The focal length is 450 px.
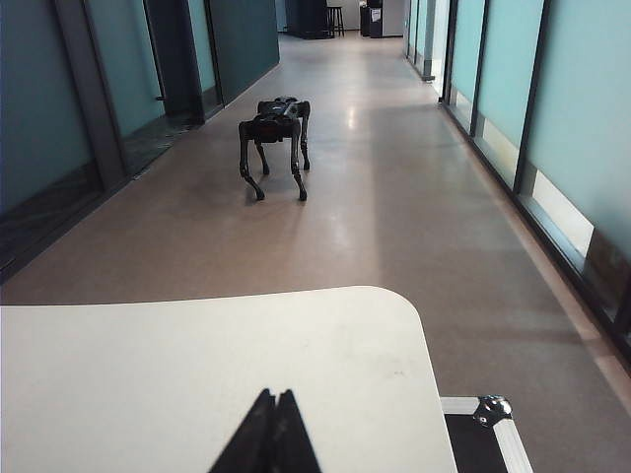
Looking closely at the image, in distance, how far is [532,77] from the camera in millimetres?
2045

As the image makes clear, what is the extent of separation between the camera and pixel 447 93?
4.141m

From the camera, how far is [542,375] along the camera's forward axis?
130.1 cm

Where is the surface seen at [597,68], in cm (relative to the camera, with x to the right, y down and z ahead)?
(94.5, -56.9, 153.5)

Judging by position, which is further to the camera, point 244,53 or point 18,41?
point 244,53

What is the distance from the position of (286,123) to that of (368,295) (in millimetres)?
2107

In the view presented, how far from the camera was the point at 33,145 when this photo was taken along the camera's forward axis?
1.996 meters

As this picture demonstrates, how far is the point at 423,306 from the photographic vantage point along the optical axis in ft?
5.263

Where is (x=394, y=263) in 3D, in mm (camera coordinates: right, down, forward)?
(306, 119, 1861)

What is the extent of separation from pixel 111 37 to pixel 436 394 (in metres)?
2.948

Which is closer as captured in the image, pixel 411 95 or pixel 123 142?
pixel 123 142

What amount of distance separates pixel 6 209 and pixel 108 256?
437 millimetres

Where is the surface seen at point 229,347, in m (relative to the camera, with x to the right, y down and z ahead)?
(-0.074, 0.090, 0.359)

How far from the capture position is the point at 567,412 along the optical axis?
1.186 metres

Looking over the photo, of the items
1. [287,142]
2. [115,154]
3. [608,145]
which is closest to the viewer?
[608,145]

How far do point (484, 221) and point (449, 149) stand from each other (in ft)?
3.727

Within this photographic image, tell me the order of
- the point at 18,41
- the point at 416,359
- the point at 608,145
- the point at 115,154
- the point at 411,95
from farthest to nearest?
the point at 411,95, the point at 115,154, the point at 18,41, the point at 608,145, the point at 416,359

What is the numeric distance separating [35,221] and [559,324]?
217.6cm

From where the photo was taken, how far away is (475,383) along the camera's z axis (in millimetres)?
1283

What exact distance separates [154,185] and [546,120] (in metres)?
2.160

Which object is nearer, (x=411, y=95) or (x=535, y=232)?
(x=535, y=232)

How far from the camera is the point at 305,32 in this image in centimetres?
817.1

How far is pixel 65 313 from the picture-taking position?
40.7 centimetres
